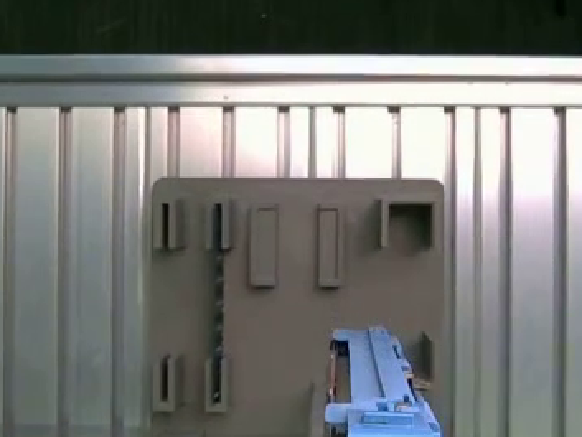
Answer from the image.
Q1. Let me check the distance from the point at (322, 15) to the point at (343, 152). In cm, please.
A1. 89.7

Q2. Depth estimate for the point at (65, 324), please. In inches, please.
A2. 18.8

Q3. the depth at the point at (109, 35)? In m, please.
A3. 1.324

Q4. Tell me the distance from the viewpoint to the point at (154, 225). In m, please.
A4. 0.445

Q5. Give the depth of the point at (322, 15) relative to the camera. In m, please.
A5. 1.290

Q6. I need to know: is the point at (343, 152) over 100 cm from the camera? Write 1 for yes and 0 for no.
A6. 0

